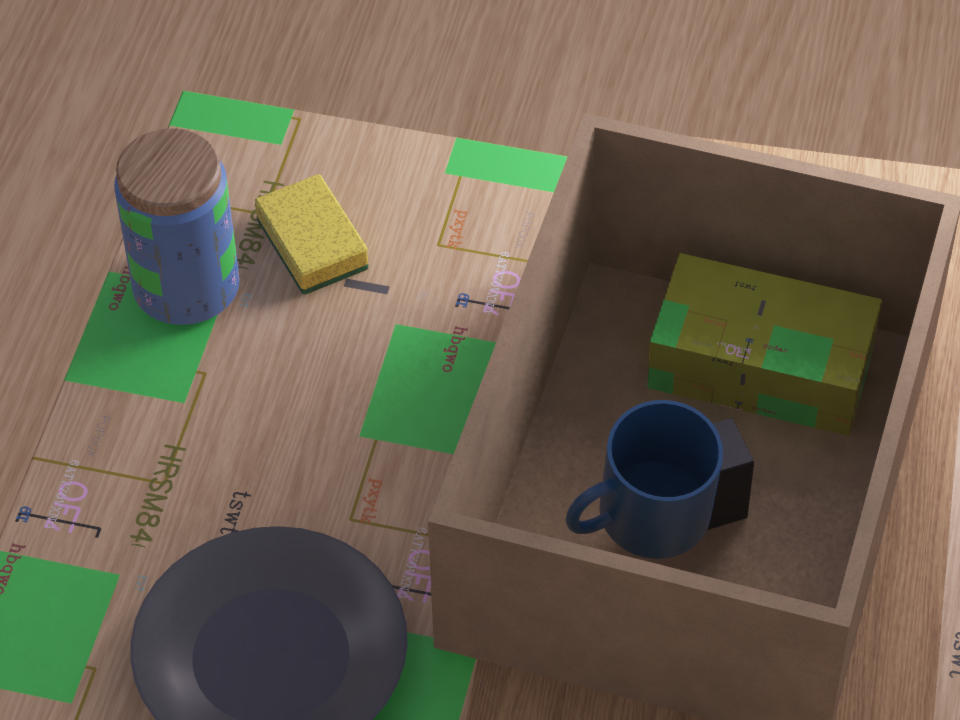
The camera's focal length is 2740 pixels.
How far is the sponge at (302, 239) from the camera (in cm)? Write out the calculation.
Actual size ≈ 6.5 cm
Endpoints: (278, 254), (344, 214)
Size in the image = √((344 - 278)² + (254 - 214)²) = 77 px
Depth = focal length · actual size / size in the image = 2740 · 6.5 / 77 = 231.3 cm
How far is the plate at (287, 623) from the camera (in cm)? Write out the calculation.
Actual size ≈ 20.1 cm
Endpoints: (135, 623), (405, 623)
Size in the image = 405 - 135 = 270 px
Depth = focal length · actual size / size in the image = 2740 · 20.1 / 270 = 204.0 cm
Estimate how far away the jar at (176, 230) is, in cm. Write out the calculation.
Actual size ≈ 16.5 cm
Endpoints: (163, 129), (188, 323)
Size in the image = √((188 - 163)² + (323 - 129)²) = 196 px
Depth = focal length · actual size / size in the image = 2740 · 16.5 / 196 = 230.7 cm
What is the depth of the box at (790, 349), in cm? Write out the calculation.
Actual size ≈ 16.7 cm
Endpoints: (658, 318), (867, 368)
Size in the image = √((867 - 658)² + (368 - 318)²) = 215 px
Depth = focal length · actual size / size in the image = 2740 · 16.7 / 215 = 212.8 cm
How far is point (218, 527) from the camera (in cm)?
211.8
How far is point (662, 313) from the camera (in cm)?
215.3
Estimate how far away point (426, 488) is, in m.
2.138
